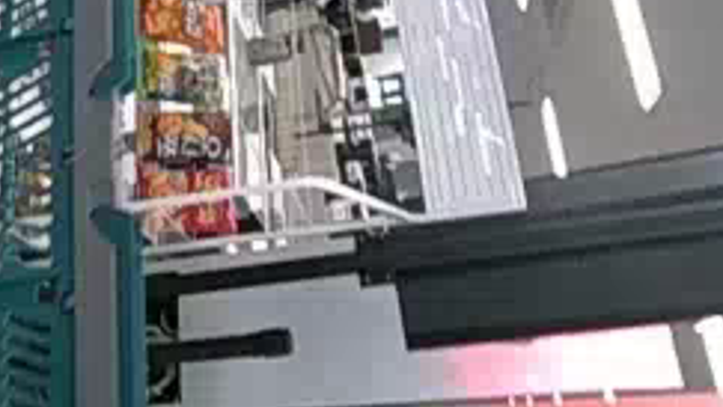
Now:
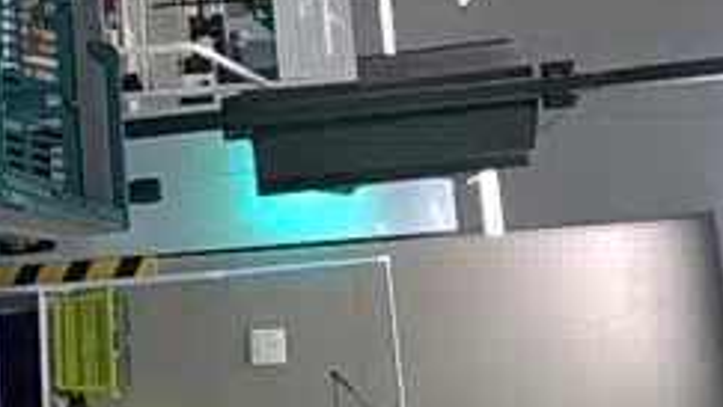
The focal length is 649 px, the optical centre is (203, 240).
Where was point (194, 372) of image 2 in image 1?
out of view
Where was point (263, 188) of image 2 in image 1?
[412, 343]
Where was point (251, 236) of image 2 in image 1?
[410, 390]
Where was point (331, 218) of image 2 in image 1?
[511, 371]
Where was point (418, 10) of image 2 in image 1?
[590, 120]
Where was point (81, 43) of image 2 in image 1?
[84, 210]
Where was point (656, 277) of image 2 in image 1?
out of view
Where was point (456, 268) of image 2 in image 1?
out of view
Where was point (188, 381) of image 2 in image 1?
out of view
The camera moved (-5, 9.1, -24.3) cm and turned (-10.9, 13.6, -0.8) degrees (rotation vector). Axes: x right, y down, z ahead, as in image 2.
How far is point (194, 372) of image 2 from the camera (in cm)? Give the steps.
Same point in image 1: out of view, so can't triangulate
Estimated depth ≈ 231.9 cm
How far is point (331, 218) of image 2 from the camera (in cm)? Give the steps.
Same point in image 1: (511, 371)
Lens distortion: small
Corrected for the turn = (511, 371) rotated by (10.9, -13.6, 0.8) degrees = (333, 243)
Shift in y = 243 - 218 = 25 px
Pixels from centre = 243 - 240 = 3 px
Depth = (focal length * move down - pixels from centre * move ahead) / shift = (649 * 9.1 - 3 * (-24.3)) / 25 = (5905.9 - (-72.9)) / 25 = 5978.8 / 25 = 239.2 cm
